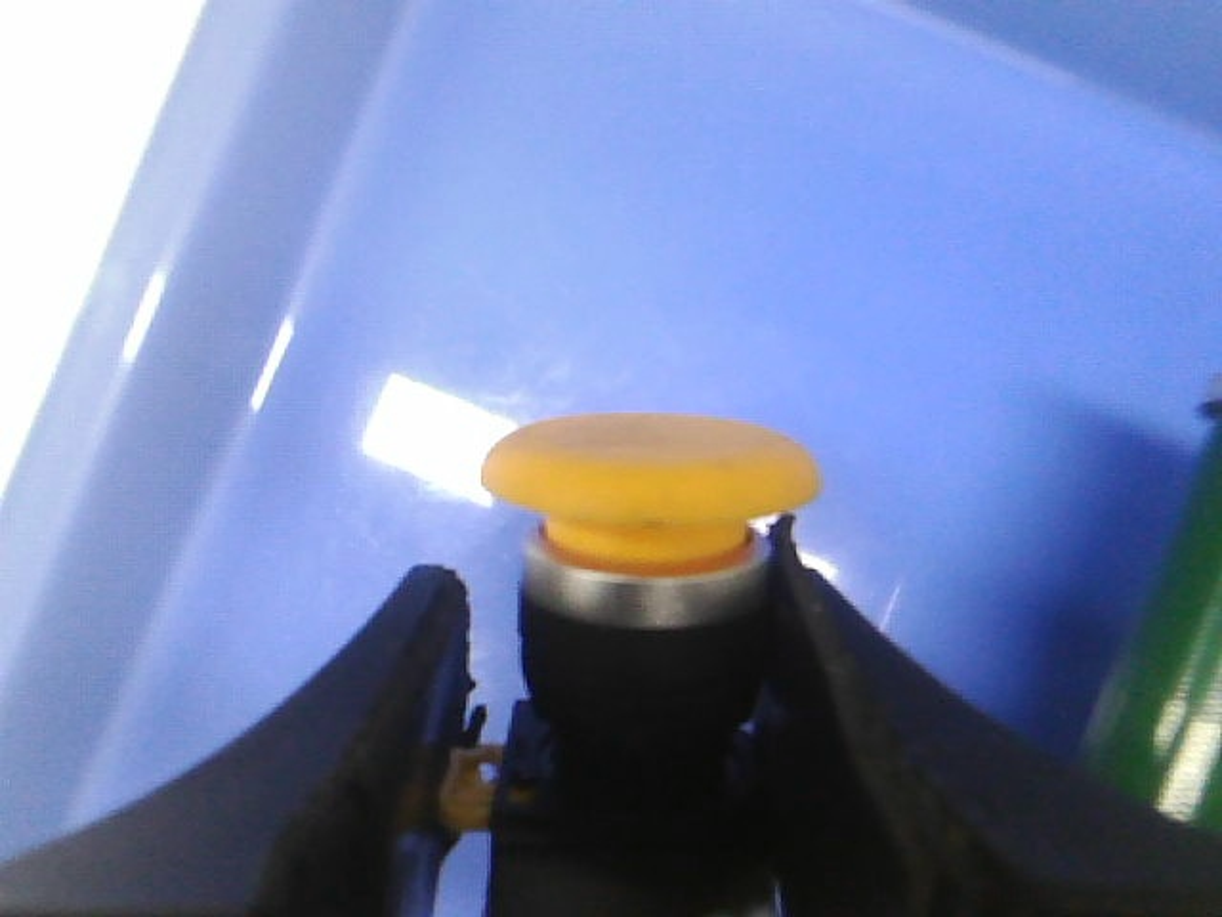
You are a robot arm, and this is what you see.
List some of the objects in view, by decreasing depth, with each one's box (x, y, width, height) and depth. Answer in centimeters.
blue plastic bin: [0, 0, 1222, 856], 20.0 cm
green bottle: [1085, 376, 137, 453], 13.5 cm

